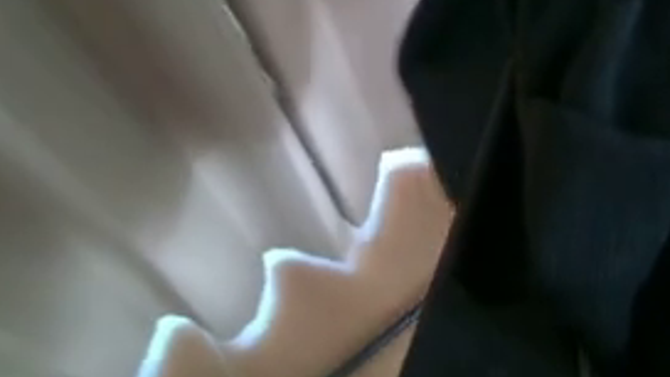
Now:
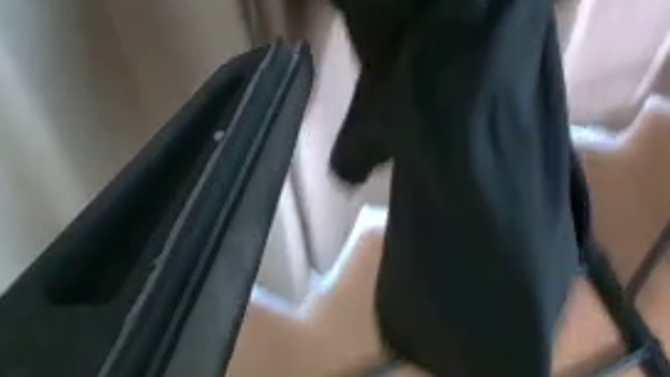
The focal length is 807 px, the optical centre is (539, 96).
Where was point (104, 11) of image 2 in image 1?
[61, 11]
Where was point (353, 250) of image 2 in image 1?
[385, 192]
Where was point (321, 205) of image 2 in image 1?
[338, 150]
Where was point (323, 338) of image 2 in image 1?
[371, 286]
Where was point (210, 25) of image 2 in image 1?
[169, 1]
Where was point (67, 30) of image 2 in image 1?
[30, 38]
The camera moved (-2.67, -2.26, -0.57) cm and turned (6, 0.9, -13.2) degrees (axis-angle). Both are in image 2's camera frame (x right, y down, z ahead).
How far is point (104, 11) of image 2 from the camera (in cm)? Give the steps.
Match in image 1: (61, 11)
Lens distortion: small
With the camera's turn undone = (61, 11) rotated by (-6, -0.9, 13.2) degrees = (72, -13)
Disparity in x = 72 - 104 = -32 px
Pixels from centre = 72 - 539 = -467 px
Depth = (focal length * move right - pixels from centre * move ahead) / disparity = (807 * (-2.67) - (-467) * (-0.57)) / (-32) = (-2154.69 - 266.19) / (-32) = -2420.88 / (-32) = 75.7 cm
